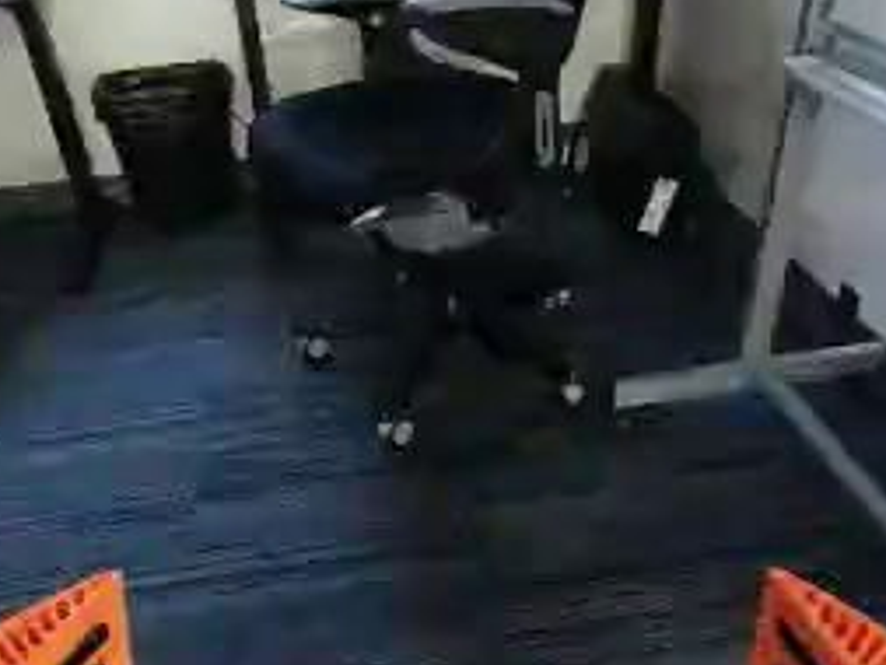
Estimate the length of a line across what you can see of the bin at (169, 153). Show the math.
True size ≈ 43.6 cm
Edge pixels: (160, 68), (178, 228)
Apparent size = √((178 - 160)² + (228 - 68)²) = 161 px
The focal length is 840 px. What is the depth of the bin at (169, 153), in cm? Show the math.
Distance = focal length × true size / apparent size = 840 × 43.6 / 161 = 227.5 cm
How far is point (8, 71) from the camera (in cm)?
238.3
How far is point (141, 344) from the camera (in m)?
1.970
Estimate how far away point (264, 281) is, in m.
2.169
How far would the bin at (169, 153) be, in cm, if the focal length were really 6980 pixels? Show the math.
Distance = focal length × true size / apparent size = 6980 × 43.6 / 161 = 1890.2 cm
